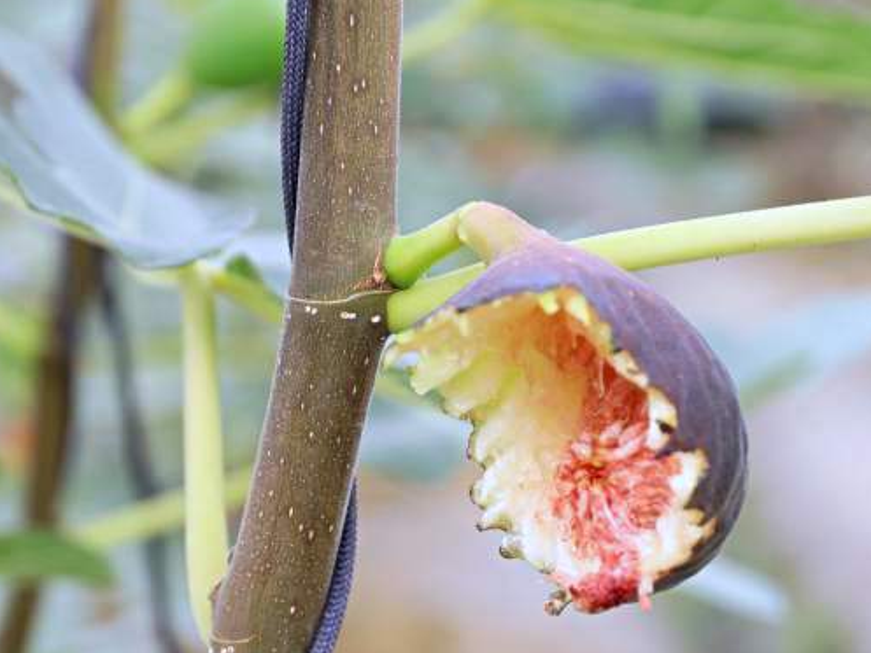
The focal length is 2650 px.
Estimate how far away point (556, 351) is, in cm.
34.6
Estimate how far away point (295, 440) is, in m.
0.37
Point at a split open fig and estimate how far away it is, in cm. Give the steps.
Position in the image: (584, 417)
Edges: (472, 228), (682, 578)
Span in the image = √((682 − 472)² + (578 − 228)²) = 408 px
Real span ≈ 5.2 cm
Depth = focal length × real span / span in the image = 2650 × 5.2 / 408 = 33.8 cm
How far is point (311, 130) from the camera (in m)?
0.37
